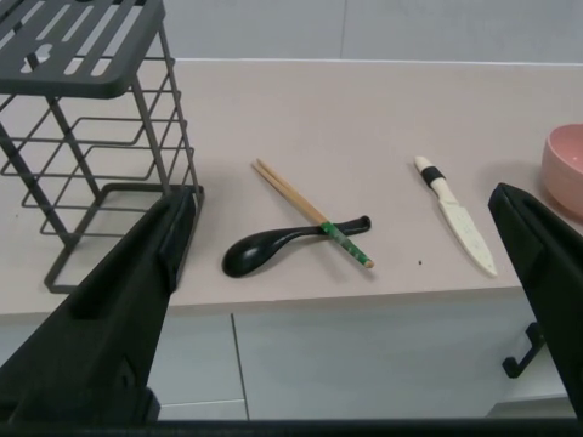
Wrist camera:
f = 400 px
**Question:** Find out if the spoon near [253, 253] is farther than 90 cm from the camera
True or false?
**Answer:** false

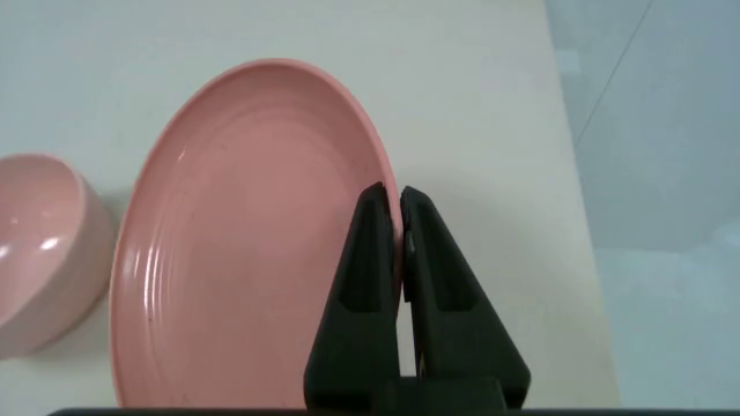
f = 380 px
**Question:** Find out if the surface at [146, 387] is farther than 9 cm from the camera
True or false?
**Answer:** true

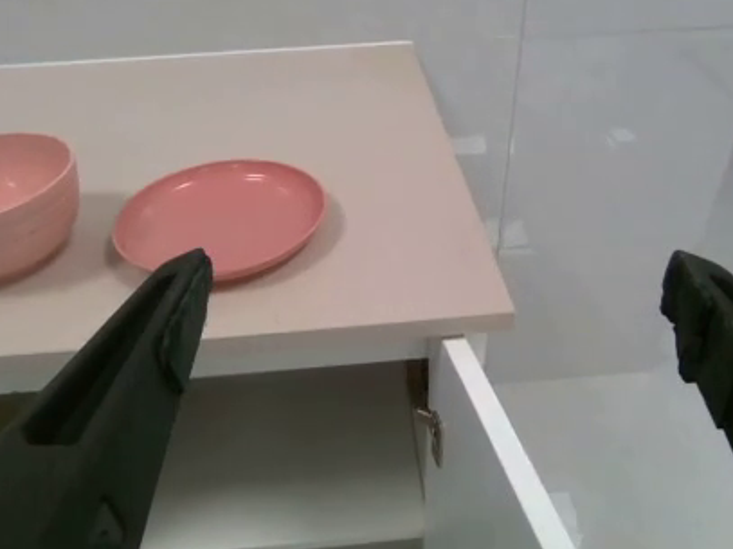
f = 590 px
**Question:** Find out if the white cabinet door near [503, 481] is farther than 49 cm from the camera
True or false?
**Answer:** false

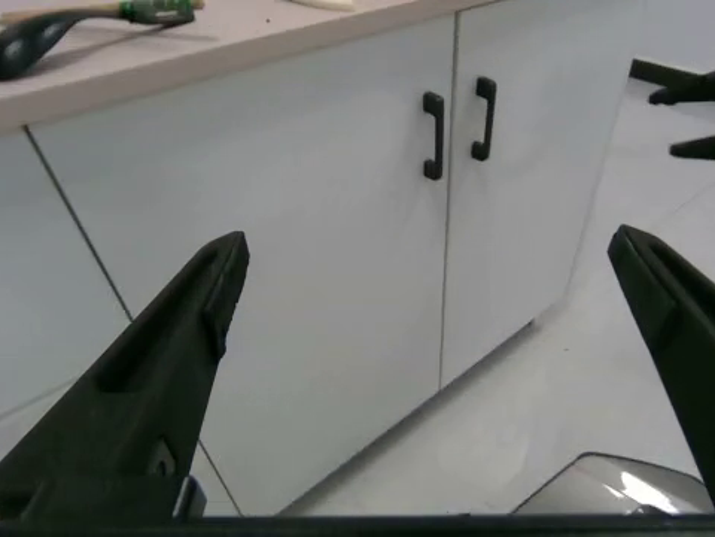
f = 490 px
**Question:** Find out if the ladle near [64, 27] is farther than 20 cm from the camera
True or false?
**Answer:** true

